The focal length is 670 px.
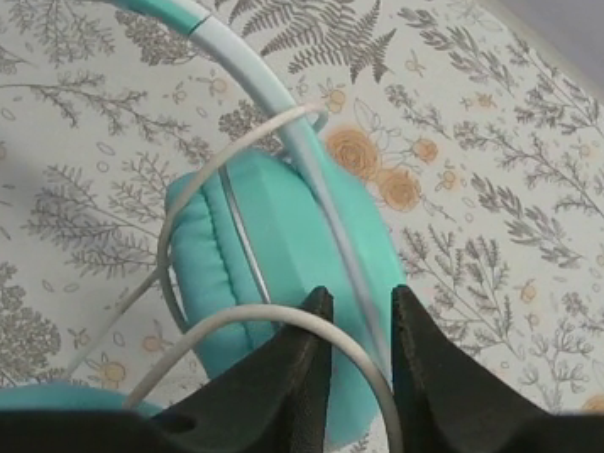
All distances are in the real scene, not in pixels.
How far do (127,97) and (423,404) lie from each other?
370 mm

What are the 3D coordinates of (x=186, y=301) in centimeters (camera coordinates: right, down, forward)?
(-2.7, 1.8, 16.4)

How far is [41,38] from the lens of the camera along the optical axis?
41.1 centimetres

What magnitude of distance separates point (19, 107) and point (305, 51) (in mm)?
184

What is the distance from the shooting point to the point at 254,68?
6.59 inches

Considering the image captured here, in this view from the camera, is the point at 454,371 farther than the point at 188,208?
No

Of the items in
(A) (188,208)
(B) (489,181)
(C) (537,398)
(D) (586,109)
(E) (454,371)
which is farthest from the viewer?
(D) (586,109)

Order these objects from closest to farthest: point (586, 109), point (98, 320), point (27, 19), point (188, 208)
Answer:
point (188, 208)
point (98, 320)
point (27, 19)
point (586, 109)

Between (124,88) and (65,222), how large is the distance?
91 mm

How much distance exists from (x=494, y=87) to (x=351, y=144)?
13.5 cm

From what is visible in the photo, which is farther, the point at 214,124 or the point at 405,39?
the point at 405,39

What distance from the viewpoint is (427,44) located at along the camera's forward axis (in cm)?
49.2

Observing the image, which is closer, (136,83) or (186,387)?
(186,387)

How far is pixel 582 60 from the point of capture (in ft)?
1.744

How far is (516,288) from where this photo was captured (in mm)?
464

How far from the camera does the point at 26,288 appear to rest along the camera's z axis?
0.376 metres

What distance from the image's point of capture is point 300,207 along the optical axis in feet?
0.541

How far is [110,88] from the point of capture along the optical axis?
0.416 metres

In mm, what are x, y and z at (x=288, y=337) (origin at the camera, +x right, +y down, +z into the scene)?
(-2, 18, 109)

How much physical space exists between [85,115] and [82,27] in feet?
0.190

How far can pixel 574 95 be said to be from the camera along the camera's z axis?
52.3 centimetres

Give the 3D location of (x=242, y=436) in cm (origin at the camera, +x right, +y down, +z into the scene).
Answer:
(-0.6, 2.2, 6.9)

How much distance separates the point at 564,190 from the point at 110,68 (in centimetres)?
33.6
